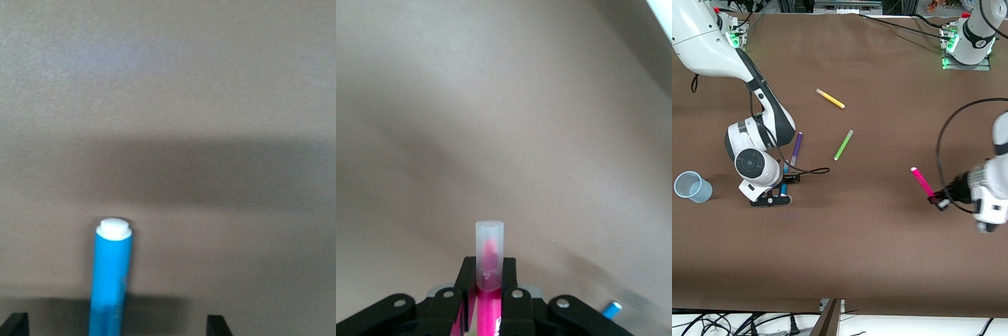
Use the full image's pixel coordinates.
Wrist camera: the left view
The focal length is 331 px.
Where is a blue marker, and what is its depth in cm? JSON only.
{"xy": [108, 314], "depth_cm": 15.0}
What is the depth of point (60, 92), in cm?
13.4
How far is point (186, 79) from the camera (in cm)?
13.2
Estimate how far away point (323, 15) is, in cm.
12.5
